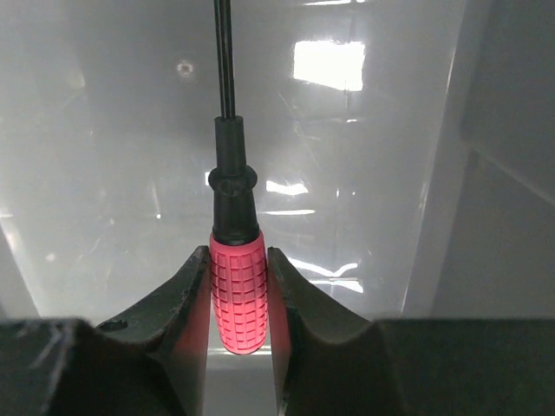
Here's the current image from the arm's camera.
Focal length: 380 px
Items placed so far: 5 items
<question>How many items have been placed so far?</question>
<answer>So far, 5 items have been placed.</answer>
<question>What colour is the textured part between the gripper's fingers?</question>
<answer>Pinkish red</answer>
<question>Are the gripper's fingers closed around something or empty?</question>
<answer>Closed around something</answer>
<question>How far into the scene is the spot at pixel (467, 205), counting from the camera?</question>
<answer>Close to 0.186 m.</answer>
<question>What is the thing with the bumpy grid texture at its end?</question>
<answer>It is a textured grip or handle on the end of a thin tool or cord.</answer>
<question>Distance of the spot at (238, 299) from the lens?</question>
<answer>0.137 m or so.</answer>
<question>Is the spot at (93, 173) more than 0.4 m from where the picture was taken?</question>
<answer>no</answer>
